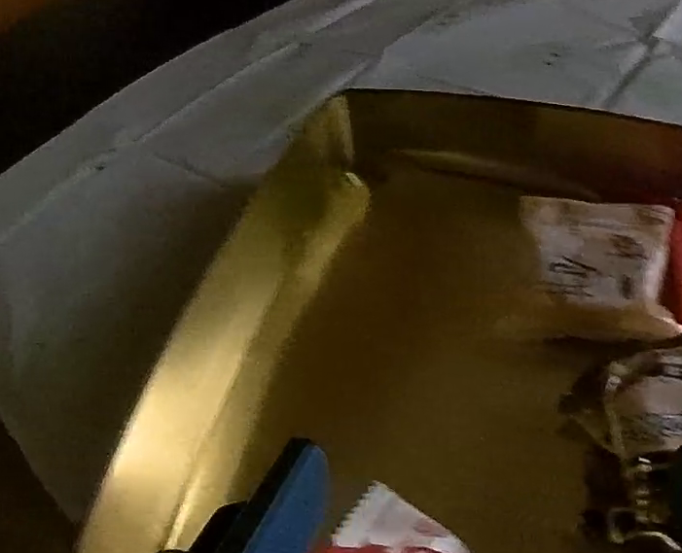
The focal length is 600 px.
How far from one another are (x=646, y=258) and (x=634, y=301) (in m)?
0.028

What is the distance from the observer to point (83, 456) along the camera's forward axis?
9.31 inches

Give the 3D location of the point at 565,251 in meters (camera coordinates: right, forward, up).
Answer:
(0.093, 0.238, 0.011)

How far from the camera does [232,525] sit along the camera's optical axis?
8.9cm

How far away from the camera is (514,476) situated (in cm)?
20.2

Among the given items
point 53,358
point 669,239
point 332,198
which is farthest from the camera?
point 332,198

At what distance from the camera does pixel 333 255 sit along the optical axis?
293 mm

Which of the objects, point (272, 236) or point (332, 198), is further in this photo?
point (332, 198)

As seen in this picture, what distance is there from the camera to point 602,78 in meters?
0.393

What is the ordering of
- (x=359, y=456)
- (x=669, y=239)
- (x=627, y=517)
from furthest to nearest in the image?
(x=669, y=239) → (x=359, y=456) → (x=627, y=517)

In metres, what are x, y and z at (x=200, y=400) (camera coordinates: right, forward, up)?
(-0.055, 0.222, -0.046)

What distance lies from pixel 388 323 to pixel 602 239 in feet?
0.330

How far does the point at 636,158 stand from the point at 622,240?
0.220ft

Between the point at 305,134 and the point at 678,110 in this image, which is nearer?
the point at 305,134

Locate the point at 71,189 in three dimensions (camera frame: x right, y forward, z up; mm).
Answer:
(-180, 363, 55)

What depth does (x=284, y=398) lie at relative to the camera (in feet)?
0.785

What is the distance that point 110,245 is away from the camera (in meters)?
0.321

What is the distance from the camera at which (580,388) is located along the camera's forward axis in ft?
0.663

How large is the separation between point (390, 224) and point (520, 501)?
6.13 inches

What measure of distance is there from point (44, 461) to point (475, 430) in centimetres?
19.2

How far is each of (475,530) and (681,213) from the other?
18.6cm

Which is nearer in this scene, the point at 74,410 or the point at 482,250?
the point at 74,410

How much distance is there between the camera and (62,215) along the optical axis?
13.64 inches
